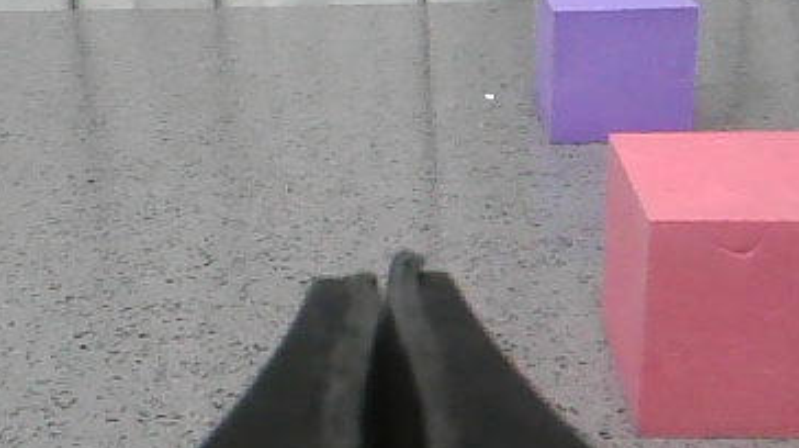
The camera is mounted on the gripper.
- Suppose the pink cube @ 756,249 and a cup placed at the exact middle of the image trade positions. Which way does the cup travel, right or left?
(A) right
(B) left
- A
- Reading the picture as a north-up map, is the pink cube @ 756,249 further north than the purple cube @ 620,40?
(A) no
(B) yes
- A
- To drag the pink cube @ 756,249 toward the centre of the photo, which way should it be pulled, right or left?
(A) right
(B) left
- B
- To approach the purple cube @ 620,40 from its side facing toward the gripper, should you come in from the right or left, in the camera's view?
(A) left
(B) right
- A
- To back off from the purple cube @ 620,40, should the gripper head left or right in the camera's view?
(A) left
(B) right
- A
